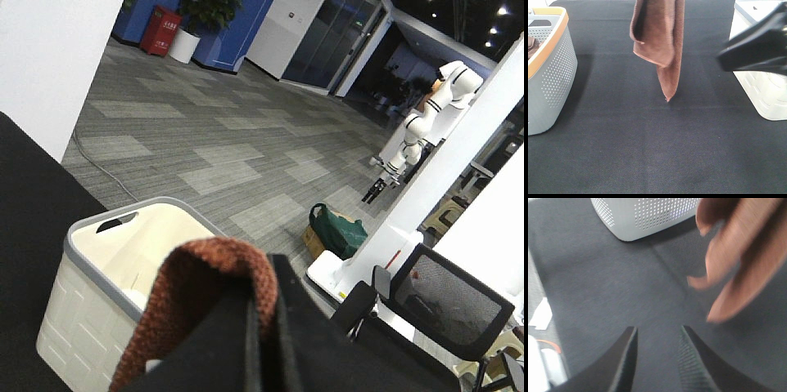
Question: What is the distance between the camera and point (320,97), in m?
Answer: Somewhere near 7.22 metres.

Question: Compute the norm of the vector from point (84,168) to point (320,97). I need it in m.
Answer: 5.51 metres or so.

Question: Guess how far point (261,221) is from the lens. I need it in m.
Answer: Somewhere near 2.81 metres.

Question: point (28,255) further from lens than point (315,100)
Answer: no

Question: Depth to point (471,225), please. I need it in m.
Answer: Roughly 1.95 metres.

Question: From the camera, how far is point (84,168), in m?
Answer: Close to 2.31 metres.

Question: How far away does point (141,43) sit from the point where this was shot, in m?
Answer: About 4.61 metres from the camera.

